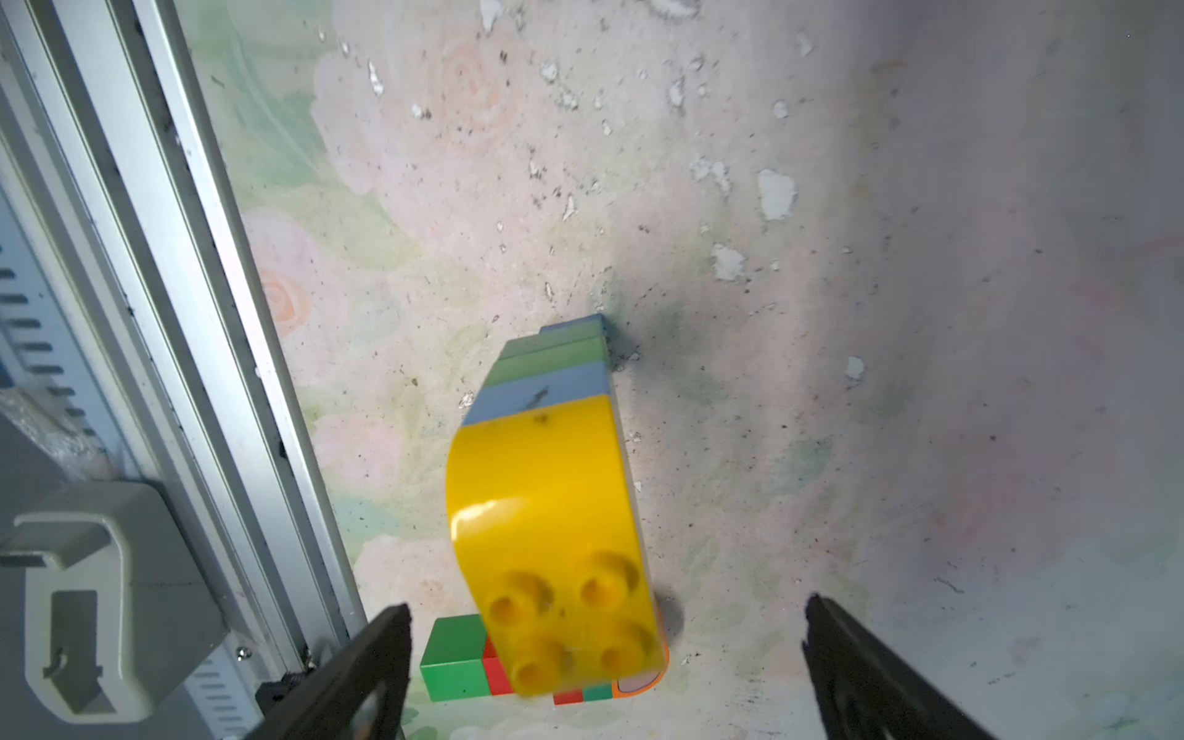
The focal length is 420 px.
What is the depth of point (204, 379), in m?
0.216
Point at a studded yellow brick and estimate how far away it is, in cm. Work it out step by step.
Position in the image: (540, 489)
Opposite edges: (522, 412), (576, 688)
Apparent size = sqrt((576 - 522)^2 + (688 - 412)^2) = 281 px
Real size ≈ 5.4 cm
Distance = focal length * real size / apparent size = 420 * 5.4 / 281 = 8.1 cm
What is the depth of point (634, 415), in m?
0.238
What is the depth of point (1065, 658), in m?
0.346
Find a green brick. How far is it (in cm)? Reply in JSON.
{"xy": [450, 666], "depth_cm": 25.5}
